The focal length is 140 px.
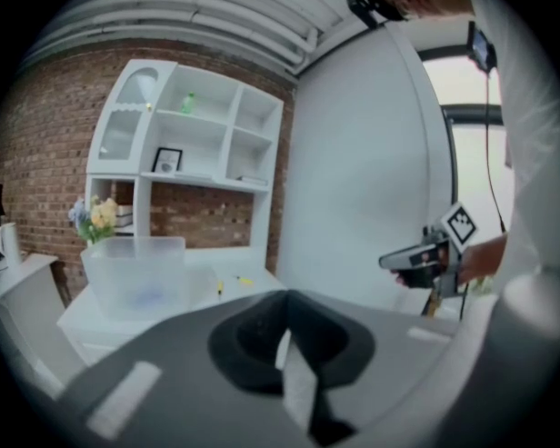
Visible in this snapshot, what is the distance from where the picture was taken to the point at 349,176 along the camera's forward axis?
731mm

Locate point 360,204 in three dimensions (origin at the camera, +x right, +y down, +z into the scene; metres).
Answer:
(0.443, -0.106, 0.683)

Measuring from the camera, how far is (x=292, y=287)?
3.762ft

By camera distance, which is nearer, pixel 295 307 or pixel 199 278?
pixel 295 307

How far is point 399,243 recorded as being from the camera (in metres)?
0.512

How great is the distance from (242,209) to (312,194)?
553mm

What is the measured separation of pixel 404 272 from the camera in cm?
20.9

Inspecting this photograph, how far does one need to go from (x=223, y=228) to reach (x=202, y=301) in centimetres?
59.9

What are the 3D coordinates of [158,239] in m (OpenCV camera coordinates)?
(-0.532, 0.068, 0.492)

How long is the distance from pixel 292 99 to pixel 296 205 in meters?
1.144

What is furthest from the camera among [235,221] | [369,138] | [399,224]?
[235,221]

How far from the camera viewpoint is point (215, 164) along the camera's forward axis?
84.0 cm

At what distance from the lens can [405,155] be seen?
1.539ft

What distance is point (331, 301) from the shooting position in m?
0.082

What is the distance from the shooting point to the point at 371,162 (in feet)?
2.021

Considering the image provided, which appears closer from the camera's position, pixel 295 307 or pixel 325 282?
pixel 295 307

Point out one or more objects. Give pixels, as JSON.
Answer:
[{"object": "green bottle", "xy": [186, 104]}]

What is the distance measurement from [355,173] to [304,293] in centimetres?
80.9
